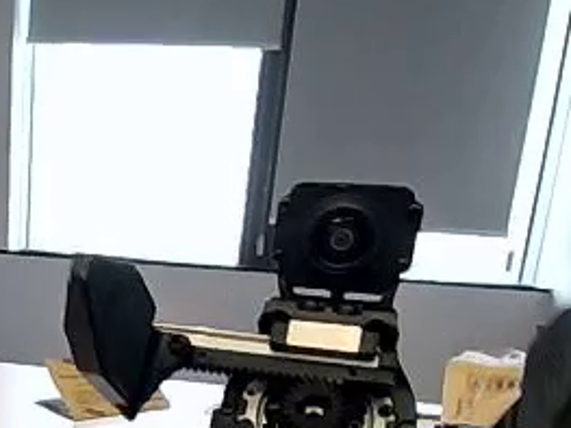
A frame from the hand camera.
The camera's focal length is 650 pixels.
Based on this photo, what's the distance between the spot at (378, 422) and the spot at (348, 250) in inches? 2.3 inches
In this picture, how far from the camera is the spot at (378, 422) in inches? 8.0 inches
The spot at (348, 250) and the spot at (146, 361): which one is nearer to the camera? the spot at (146, 361)
What distance separates the spot at (146, 383) from the camera in inches? 7.2 inches
What's the camera depth reading for the spot at (389, 340) in inches? 8.4 inches
what's the real distance the spot at (146, 361) to the spot at (146, 383)
Measure in inches. 0.3 inches
